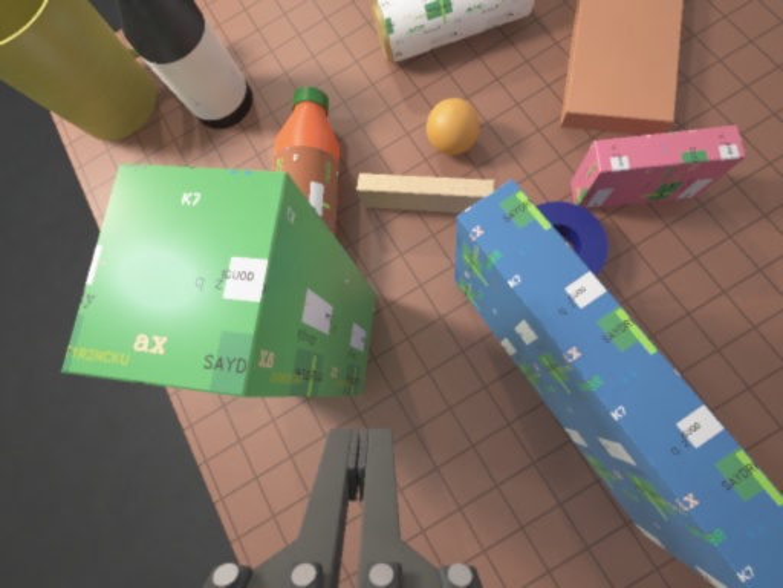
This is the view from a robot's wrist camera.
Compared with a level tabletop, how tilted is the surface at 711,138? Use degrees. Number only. 0
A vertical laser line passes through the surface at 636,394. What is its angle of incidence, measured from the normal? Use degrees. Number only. 0
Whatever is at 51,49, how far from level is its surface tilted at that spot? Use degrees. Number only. 88
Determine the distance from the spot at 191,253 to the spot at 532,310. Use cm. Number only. 15
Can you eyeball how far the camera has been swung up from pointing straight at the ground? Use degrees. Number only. 15
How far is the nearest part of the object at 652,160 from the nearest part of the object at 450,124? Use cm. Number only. 8
